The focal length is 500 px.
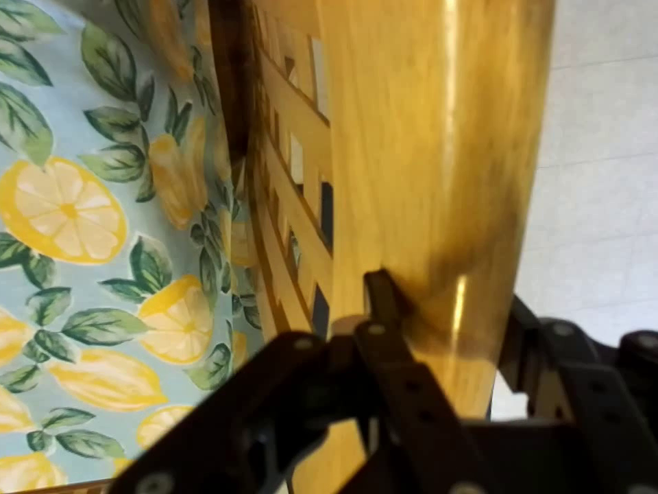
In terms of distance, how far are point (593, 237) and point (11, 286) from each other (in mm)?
1272

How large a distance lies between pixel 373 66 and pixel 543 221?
122.1 cm

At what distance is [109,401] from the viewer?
422 millimetres

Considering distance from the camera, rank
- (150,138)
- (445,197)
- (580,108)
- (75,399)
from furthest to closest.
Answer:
1. (580,108)
2. (75,399)
3. (150,138)
4. (445,197)

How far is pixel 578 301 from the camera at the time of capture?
1.371 metres

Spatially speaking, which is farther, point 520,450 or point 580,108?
point 580,108

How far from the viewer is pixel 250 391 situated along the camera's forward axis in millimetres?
101

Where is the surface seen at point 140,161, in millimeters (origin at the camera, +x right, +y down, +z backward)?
(-122, -55, -331)

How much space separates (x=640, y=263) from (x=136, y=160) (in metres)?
1.375

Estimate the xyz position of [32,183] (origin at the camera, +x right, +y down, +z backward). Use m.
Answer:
(-0.187, -0.040, -0.324)

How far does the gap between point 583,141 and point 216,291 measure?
3.295 ft

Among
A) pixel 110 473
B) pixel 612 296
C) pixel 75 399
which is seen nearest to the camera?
pixel 75 399

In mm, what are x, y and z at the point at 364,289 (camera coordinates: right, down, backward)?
(11, 13, -158)

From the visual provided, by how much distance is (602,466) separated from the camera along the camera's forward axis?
0.239 feet

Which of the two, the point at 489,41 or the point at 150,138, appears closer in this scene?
the point at 489,41

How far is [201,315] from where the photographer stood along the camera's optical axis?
40.9 cm

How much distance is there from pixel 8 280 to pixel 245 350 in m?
0.212

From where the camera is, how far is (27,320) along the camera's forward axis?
0.376m

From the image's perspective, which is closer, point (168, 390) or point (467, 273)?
point (467, 273)

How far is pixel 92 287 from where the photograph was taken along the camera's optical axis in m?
0.365

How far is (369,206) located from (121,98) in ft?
0.736

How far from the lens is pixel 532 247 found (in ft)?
4.172

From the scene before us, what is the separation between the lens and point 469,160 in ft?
0.378
